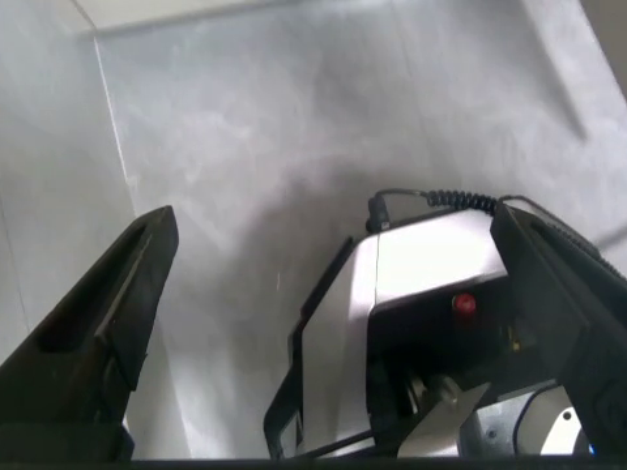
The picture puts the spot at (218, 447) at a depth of 0.77 metres.
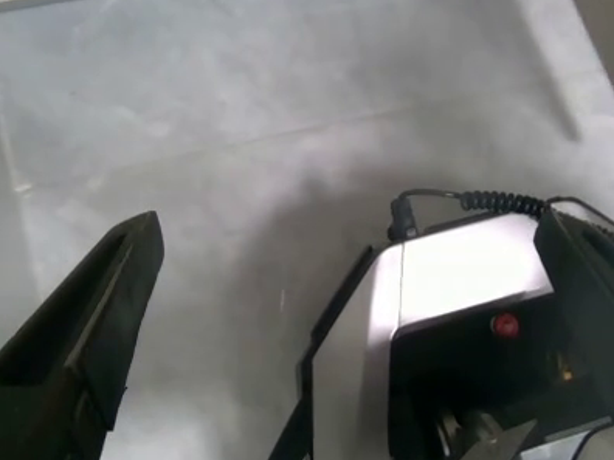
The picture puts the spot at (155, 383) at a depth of 0.77 metres.
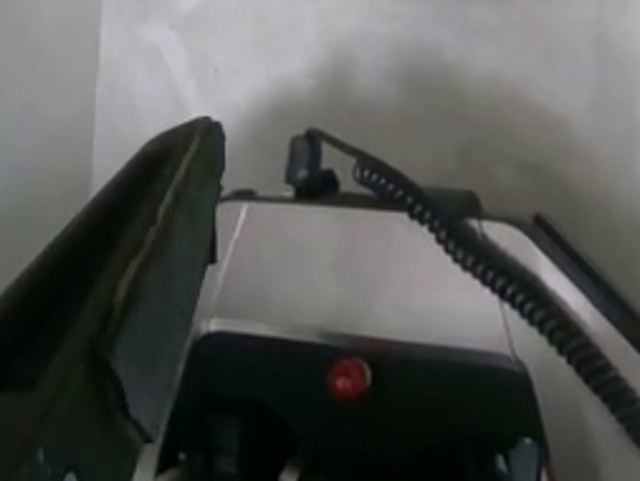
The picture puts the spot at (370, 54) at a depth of 0.84 metres.
